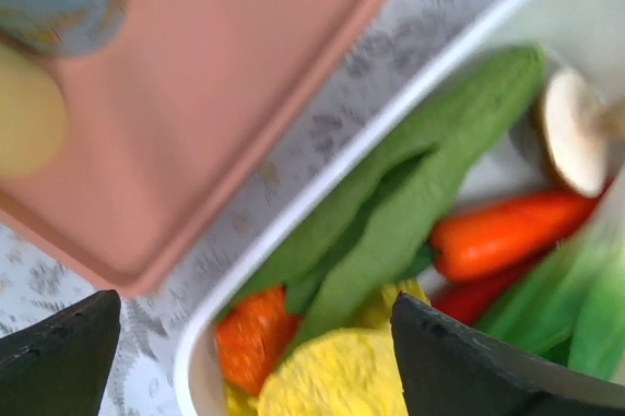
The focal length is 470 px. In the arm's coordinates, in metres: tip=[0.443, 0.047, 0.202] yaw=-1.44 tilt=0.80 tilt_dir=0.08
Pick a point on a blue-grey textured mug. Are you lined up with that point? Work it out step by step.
Blue-grey textured mug: at (58, 12)
Where the gripper would land if it went straight down: (245, 263)
Error right in the image ≈ -0.092 m
Error up in the image ≈ 0.126 m
Image right, in the arm's axes = (cos(yaw), sin(yaw)) = (cos(-1.44), sin(-1.44)) = (0.130, -0.991)
Image up, in the arm's axes = (-sin(yaw), cos(yaw)) = (0.991, 0.130)
Move = error right * image right + error up * image up = -0.092 * (0.130, -0.991) + 0.126 * (0.991, 0.130) = (0.113, 0.108) m
Goal = tip + move = (0.443, 0.047) + (0.113, 0.108) = (0.556, 0.155) m
Distance to move = sqrt(0.113^2 + 0.108^2) = 0.156 m
Lined up (within 0.02 m)? 0.156 >= 0.02, so no
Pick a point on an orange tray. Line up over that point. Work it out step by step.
Orange tray: at (190, 94)
Where the gripper would land if it went straight down: (245, 263)
Error right in the image ≈ -0.035 m
Error up in the image ≈ 0.104 m
Image right, in the arm's axes = (cos(yaw), sin(yaw)) = (cos(-1.44), sin(-1.44)) = (0.130, -0.991)
Image up, in the arm's axes = (-sin(yaw), cos(yaw)) = (0.991, 0.130)
Move = error right * image right + error up * image up = -0.035 * (0.130, -0.991) + 0.104 * (0.991, 0.130) = (0.099, 0.048) m
Goal = tip + move = (0.443, 0.047) + (0.099, 0.048) = (0.542, 0.095) m
Distance to move = sqrt(0.099^2 + 0.048^2) = 0.110 m
Lined up before moving (within 0.02 m)? 0.110 >= 0.02, so no
